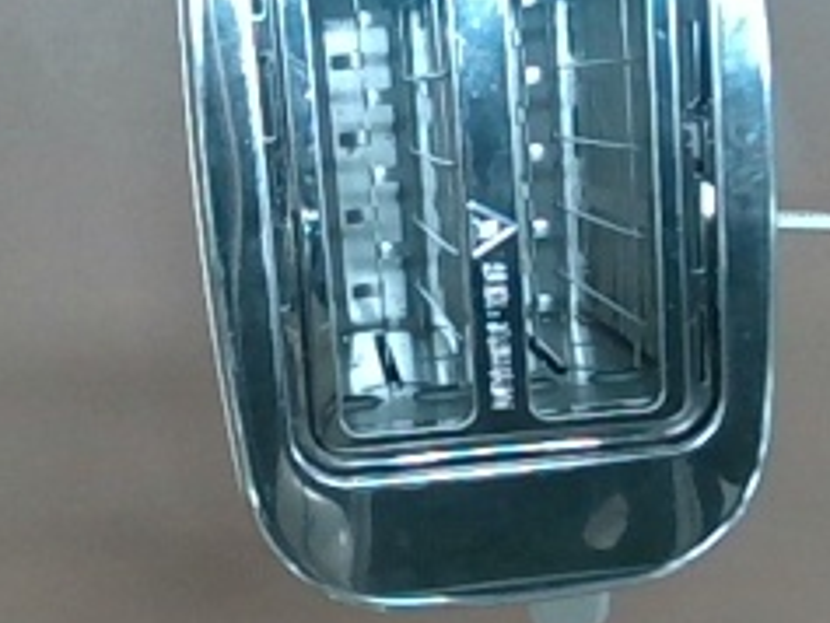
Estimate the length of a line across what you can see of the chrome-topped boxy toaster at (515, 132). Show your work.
Physical span ≈ 15.2 cm
Endpoints: (194, 154), (767, 115)
Apparent span = √((767 − 194)² + (154 − 115)²) = 574 px
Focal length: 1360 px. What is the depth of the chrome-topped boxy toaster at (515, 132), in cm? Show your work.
Depth = focal length × physical span ÷ apparent span = 1360 × 15.2 ÷ 574 = 36.0 cm
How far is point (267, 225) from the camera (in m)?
0.361
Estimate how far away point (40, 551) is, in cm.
56.7
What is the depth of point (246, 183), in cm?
36.0
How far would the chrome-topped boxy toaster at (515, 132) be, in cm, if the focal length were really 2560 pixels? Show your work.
Depth = focal length × physical span ÷ apparent span = 2560 × 15.2 ÷ 574 = 67.8 cm
